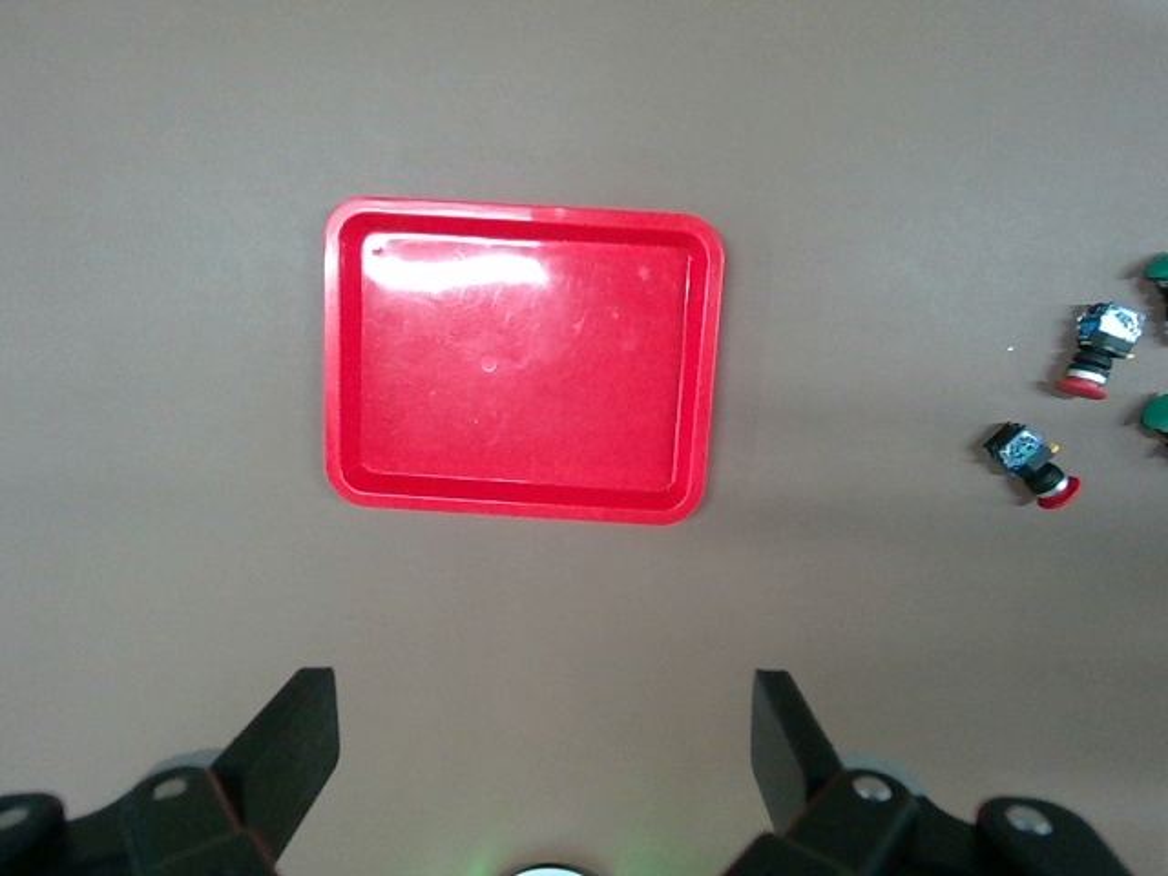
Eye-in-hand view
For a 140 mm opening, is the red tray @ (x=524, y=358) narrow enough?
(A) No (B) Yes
(A) No
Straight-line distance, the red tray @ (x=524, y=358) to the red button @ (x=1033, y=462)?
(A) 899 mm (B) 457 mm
(B) 457 mm
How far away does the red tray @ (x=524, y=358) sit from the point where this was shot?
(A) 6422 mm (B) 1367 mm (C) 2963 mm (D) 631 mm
(D) 631 mm
